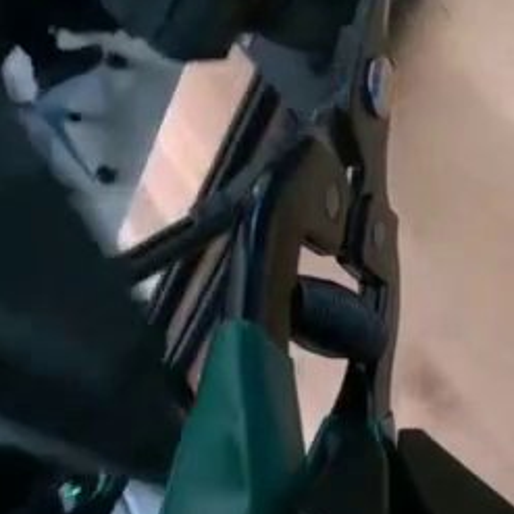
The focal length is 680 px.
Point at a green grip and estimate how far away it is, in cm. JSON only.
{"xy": [238, 454], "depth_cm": 7.8}
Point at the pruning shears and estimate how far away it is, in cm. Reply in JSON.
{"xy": [331, 288], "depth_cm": 9.9}
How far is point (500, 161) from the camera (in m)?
0.40
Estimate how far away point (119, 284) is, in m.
0.10
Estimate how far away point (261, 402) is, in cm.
8.0
